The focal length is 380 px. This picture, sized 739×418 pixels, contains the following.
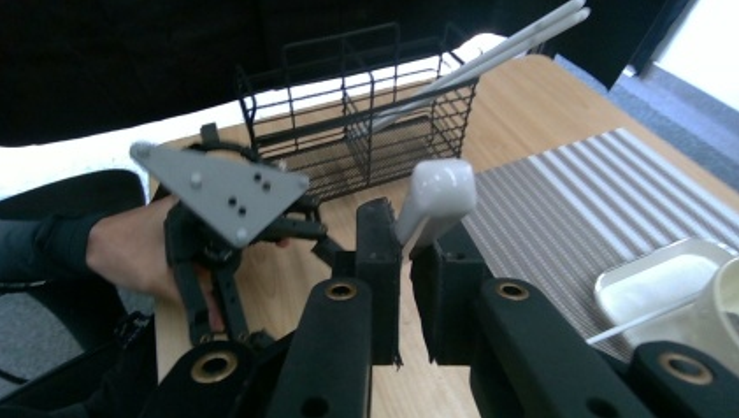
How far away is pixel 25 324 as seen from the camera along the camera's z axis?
3.318ft

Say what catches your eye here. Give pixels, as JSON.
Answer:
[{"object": "white utensil", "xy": [441, 197]}]

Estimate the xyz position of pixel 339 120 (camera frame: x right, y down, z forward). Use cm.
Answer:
(-2.4, -7.0, 30.4)

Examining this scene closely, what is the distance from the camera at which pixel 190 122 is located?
148.8cm

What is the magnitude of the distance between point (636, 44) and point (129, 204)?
4.660ft

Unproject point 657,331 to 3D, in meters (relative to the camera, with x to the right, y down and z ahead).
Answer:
(0.238, 0.101, 0.314)

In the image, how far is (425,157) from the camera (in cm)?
45.2

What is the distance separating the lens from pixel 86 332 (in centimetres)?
46.6

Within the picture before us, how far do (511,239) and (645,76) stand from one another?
1.753m

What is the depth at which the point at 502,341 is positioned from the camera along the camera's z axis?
61 millimetres

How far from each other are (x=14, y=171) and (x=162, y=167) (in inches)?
64.17

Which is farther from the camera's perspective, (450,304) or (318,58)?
(318,58)

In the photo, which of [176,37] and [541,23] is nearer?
[541,23]

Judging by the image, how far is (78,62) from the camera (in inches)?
38.73

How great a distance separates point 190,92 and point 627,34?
4.467 feet

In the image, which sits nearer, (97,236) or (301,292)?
(97,236)

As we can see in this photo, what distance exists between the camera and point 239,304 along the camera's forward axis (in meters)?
0.246

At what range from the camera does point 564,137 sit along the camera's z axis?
47.6 centimetres
